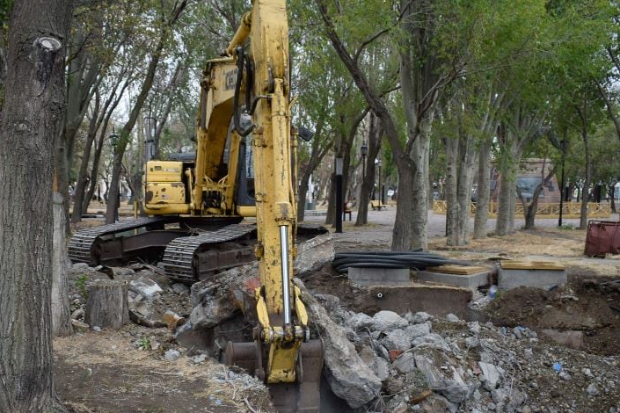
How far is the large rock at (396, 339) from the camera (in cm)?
800.8
